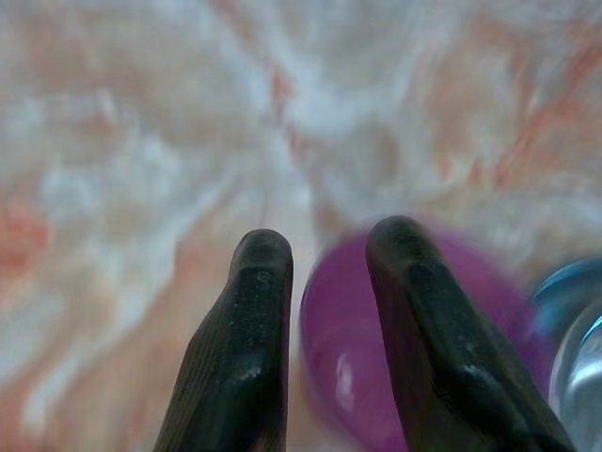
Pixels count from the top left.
Query: Distance from pixel column 120, row 282 to pixel column 213, row 314 in inches? No need to be exact. Reply in plain English.
Result: A straight line from pixel column 213, row 314 to pixel column 120, row 282 would be 6 in long.
Query: Distance from pixel column 213, row 311 to pixel column 458, row 114 in inches? No need to be exact. Reply in plain English.
Result: A straight line from pixel column 458, row 114 to pixel column 213, row 311 would be 11 in long.
Query: Distance from pixel column 293, row 209 to pixel column 485, row 183 in inches? No need to be exact. Reply in plain English.
Result: A straight line from pixel column 485, row 183 to pixel column 293, row 209 would be 5 in long.
